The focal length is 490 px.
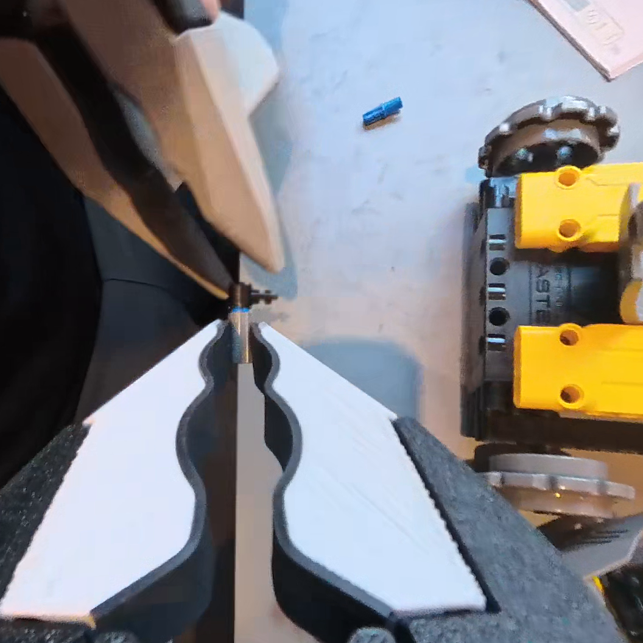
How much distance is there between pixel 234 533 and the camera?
185mm

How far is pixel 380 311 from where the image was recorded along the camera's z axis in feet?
0.642

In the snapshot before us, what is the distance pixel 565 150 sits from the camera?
188mm

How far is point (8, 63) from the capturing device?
145 millimetres

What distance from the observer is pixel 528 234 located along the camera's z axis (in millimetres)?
158

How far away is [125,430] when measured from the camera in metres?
0.087

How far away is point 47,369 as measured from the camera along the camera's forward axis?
0.891 ft

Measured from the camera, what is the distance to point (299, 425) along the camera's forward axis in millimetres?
94

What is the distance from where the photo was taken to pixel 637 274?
0.121 metres
